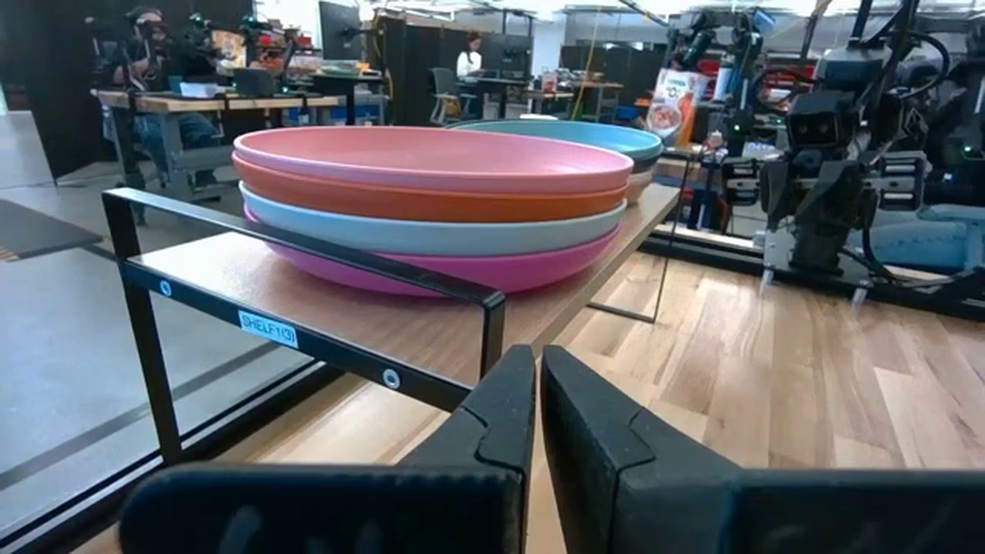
[request] Relative to the gripper, how far over to the left or right is the pink plate at [447, 151] in cm? Use signs: + is right.
[reply] -4.4
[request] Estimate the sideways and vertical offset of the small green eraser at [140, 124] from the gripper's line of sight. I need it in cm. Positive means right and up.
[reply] Not in the image
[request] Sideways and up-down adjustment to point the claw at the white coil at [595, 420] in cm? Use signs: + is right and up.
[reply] White coil not visible
[request] Locate a charcoal plate with one point.
[reply] [650, 154]
[request] Give a pixel on the terracotta orange plate, and its distance along the optical axis in cm.
[reply] [460, 196], 17.7cm
